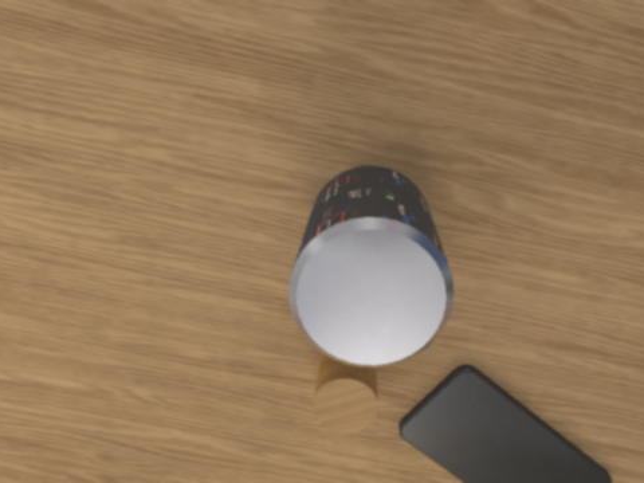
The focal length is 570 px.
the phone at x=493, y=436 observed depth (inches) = 15.4
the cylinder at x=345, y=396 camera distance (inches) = 13.5
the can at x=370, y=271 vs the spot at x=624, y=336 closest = can at x=370, y=271
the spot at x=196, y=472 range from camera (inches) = 16.9
